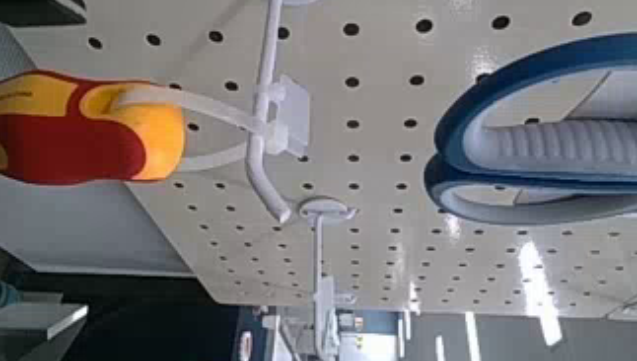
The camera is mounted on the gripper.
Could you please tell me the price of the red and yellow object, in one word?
Unknown
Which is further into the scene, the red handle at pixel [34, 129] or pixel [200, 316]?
pixel [200, 316]
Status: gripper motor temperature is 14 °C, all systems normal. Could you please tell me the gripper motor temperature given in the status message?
It is 14 °C.
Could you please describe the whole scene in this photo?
The photo shows a pale panel with rows of dark holes and white hooks fixed to it. A red and yellow object hangs by a whitish strap on the left, and blue and grey loops that look like scissor handles are on the right. The background is darker, with some bright reflections on the panel.
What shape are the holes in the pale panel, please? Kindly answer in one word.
Round
